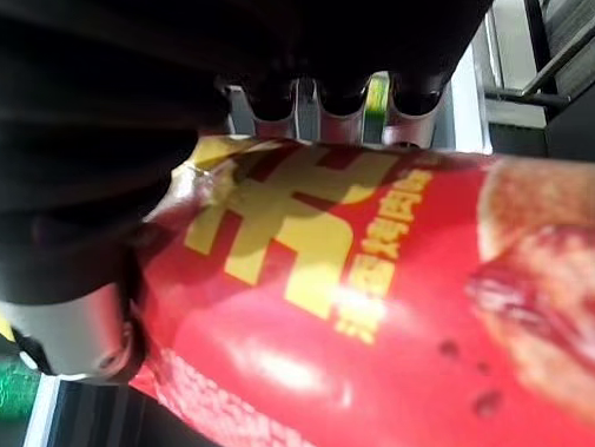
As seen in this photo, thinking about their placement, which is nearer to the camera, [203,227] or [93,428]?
[203,227]

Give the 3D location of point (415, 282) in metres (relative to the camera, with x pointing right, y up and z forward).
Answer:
(0.021, -0.011, 0.065)

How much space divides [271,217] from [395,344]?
0.120 feet

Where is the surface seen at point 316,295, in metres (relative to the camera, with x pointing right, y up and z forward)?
(0.004, -0.014, 0.070)

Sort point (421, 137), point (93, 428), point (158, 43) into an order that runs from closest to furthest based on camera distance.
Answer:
point (158, 43) → point (421, 137) → point (93, 428)

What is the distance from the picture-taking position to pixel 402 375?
0.062 meters

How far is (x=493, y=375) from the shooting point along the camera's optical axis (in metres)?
0.057

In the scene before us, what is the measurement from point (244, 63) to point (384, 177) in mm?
38

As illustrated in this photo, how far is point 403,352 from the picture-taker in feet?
0.207

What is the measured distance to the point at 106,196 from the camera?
2.45 inches

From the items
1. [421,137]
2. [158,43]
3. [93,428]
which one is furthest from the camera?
[93,428]

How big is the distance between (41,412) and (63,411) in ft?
0.058

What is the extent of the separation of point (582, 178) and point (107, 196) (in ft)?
0.282

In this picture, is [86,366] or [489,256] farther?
[86,366]

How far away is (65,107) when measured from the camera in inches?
1.89

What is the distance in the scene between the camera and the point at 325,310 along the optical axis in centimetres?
6.9

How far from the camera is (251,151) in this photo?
0.327 feet

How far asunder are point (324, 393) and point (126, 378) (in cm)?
5.7

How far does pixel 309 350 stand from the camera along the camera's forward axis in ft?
0.223

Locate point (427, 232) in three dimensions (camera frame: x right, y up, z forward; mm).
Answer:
(25, -2, 69)

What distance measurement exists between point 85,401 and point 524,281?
0.443 meters

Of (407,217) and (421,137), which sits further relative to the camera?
(421,137)

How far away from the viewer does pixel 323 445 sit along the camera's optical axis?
0.218 ft
